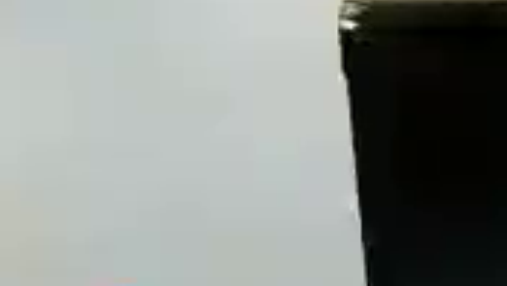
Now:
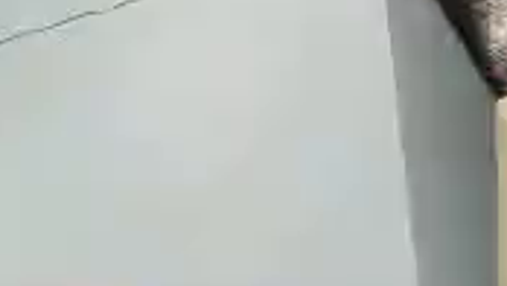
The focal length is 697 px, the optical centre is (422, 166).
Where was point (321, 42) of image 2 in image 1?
out of view
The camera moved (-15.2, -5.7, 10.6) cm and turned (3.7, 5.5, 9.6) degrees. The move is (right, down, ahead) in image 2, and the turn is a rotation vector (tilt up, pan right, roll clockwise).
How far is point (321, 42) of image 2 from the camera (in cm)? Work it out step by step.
Match in image 1: out of view, so can't triangulate
Depth by eye ≈ 217.8 cm
